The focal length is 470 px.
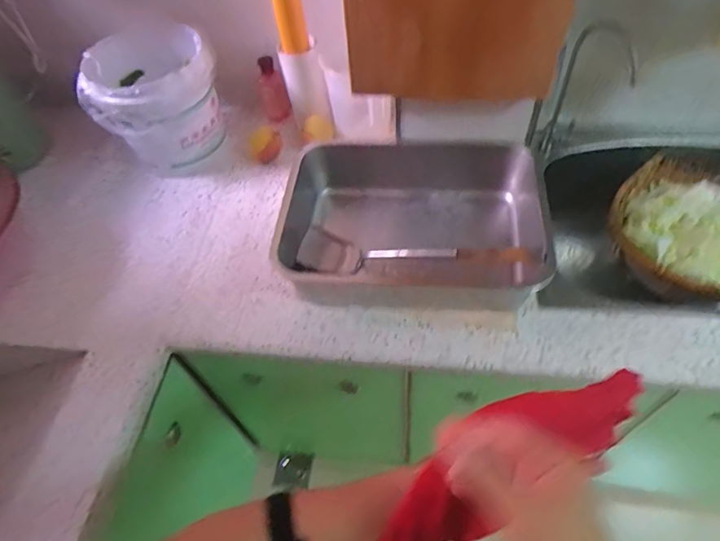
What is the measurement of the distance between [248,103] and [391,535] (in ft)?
2.925

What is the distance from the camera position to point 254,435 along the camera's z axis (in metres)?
0.947

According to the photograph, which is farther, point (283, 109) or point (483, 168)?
point (283, 109)

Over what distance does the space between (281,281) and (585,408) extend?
49.0cm

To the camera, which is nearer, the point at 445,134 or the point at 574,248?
the point at 445,134

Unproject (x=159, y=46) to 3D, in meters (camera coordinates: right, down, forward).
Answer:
(-0.362, -0.403, 0.855)

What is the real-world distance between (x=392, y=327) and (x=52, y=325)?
1.678 ft

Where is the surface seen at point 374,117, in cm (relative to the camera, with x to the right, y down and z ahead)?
(2.6, -28.1, 87.4)

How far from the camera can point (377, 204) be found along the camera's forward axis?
84.1 centimetres

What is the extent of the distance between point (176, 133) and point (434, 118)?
0.451 metres

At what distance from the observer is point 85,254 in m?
0.801

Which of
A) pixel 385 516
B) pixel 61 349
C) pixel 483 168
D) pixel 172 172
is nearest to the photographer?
pixel 385 516

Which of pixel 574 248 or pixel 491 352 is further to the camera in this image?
pixel 574 248

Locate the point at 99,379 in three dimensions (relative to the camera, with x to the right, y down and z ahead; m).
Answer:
(-0.376, 0.157, 0.685)

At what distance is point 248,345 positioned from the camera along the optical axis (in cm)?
70.2

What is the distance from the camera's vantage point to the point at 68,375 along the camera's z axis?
0.701 meters

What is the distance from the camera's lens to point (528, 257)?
641 mm

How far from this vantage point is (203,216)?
2.764 ft

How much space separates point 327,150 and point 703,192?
64.3cm

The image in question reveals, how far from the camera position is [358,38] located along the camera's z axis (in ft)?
2.020

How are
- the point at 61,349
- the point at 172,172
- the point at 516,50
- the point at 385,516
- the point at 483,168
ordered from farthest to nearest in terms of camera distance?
the point at 172,172
the point at 483,168
the point at 61,349
the point at 516,50
the point at 385,516

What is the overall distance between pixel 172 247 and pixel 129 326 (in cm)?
14.9

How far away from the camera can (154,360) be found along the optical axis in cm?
69.2
